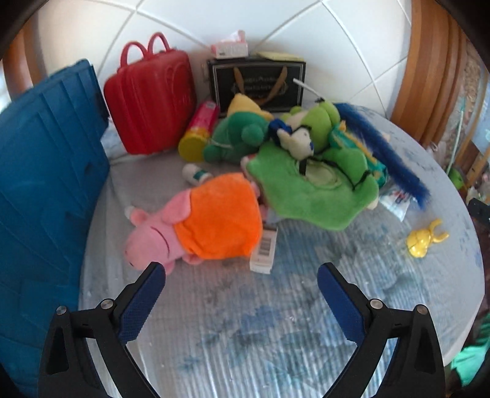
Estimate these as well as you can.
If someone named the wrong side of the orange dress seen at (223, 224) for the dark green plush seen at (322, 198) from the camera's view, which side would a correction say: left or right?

right

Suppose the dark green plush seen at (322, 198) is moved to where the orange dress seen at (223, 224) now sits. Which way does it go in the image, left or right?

left

